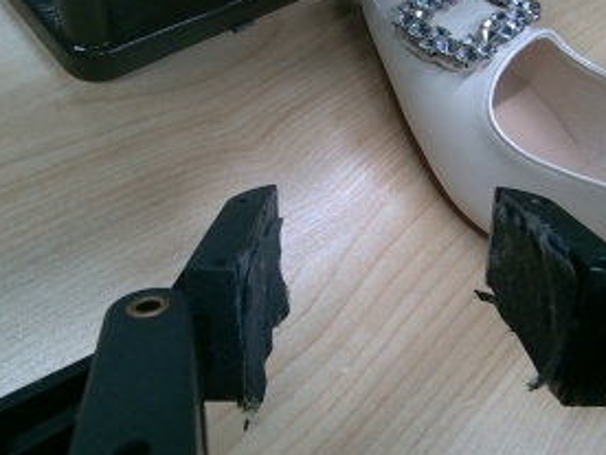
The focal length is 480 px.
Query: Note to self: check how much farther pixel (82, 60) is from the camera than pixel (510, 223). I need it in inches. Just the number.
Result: 2.9
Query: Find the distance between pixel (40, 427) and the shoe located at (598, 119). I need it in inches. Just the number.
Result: 8.4
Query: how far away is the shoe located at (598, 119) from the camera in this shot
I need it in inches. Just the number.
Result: 7.5
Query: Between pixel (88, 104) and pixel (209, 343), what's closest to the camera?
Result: pixel (209, 343)
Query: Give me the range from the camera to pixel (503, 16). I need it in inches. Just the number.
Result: 6.9
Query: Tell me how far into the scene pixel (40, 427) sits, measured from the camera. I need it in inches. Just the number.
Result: 2.7
